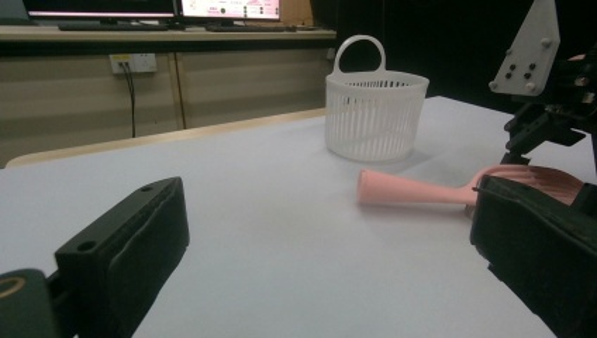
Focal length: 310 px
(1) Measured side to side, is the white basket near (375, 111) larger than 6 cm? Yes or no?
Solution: Yes
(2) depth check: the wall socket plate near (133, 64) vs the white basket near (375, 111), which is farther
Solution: The wall socket plate
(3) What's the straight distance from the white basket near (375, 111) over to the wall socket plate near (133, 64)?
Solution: 1.253 m
